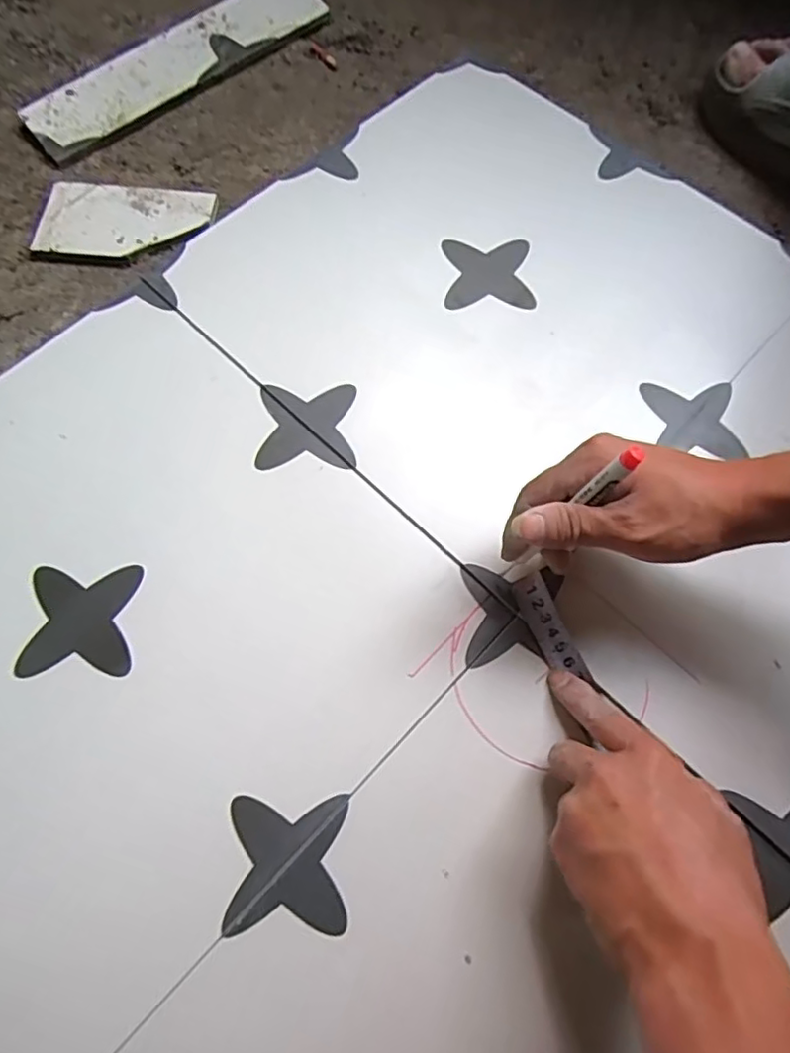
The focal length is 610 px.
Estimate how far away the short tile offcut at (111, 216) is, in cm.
52.0
